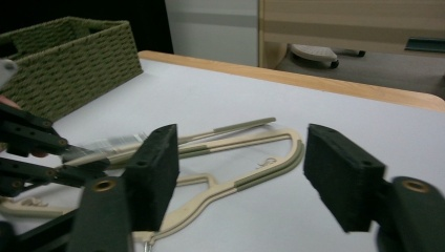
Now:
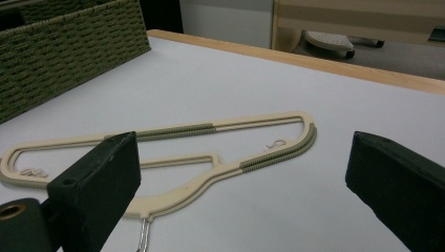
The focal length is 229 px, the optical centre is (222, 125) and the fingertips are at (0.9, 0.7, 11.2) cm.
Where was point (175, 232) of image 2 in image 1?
out of view
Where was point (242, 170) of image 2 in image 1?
[237, 189]
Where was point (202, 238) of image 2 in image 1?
out of view
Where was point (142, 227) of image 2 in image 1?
[144, 250]
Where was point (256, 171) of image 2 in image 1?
[249, 189]
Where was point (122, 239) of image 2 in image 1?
out of view
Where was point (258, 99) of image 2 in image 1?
[248, 118]
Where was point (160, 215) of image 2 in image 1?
[160, 238]
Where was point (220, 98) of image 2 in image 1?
[213, 119]
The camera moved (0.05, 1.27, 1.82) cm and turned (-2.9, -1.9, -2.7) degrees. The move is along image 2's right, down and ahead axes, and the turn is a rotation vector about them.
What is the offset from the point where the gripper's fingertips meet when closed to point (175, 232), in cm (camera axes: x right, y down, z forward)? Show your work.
In image 1: out of view, so can't triangulate
Depth by eye ~ 21.1 cm
Right of the camera = (x - centre x) * depth / focal length = (175 - 222) * 21.1 / 229 = -4.3 cm
Down from the camera = (y - centre y) * depth / focal length = (232 - 125) * 21.1 / 229 = 9.9 cm
From the fingertips = (right, down, depth) - fingertips = (-4.3, 9.9, 21.1) - (0.9, 0.7, 11.2) = (-5.2, 9.2, 9.9) cm
Is that point where the fingertips would close? no
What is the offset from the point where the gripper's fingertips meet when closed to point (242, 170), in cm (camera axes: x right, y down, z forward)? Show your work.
In image 1: (237, 189)
Lens distortion: small
Corrected for the turn = (237, 189) rotated by (2.9, 1.9, 2.7) degrees = (242, 178)
Disparity in y = 178 - 170 = 8 px, too small to triangulate
Depth by eye ~ 25.6 cm
Right of the camera = (x - centre x) * depth / focal length = (242 - 222) * 25.6 / 229 = 2.2 cm
Down from the camera = (y - centre y) * depth / focal length = (170 - 125) * 25.6 / 229 = 5.0 cm
From the fingertips = (right, down, depth) - fingertips = (2.2, 5.0, 25.6) - (0.9, 0.7, 11.2) = (1.3, 4.3, 14.4) cm
Is that point where the fingertips would close? no
